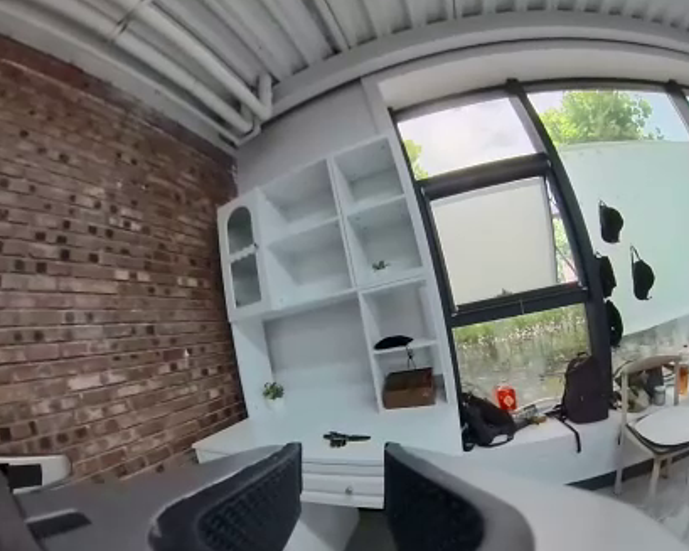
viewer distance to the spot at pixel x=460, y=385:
54.1 in
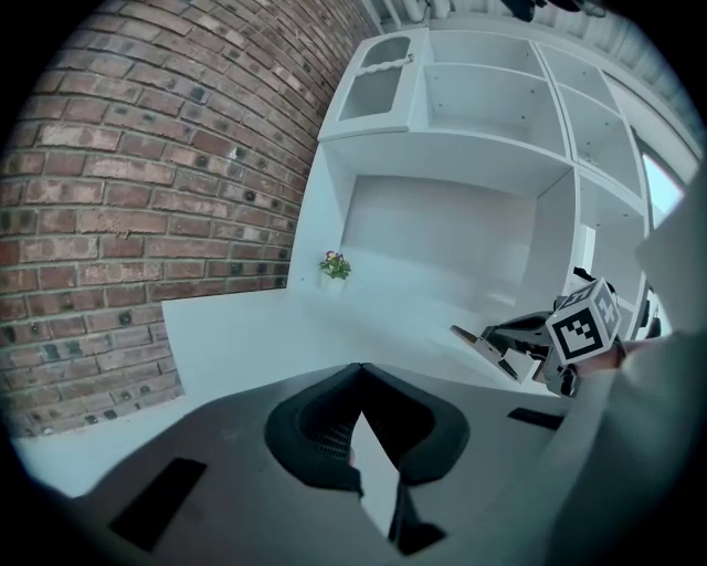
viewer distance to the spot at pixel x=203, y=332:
8.2 in
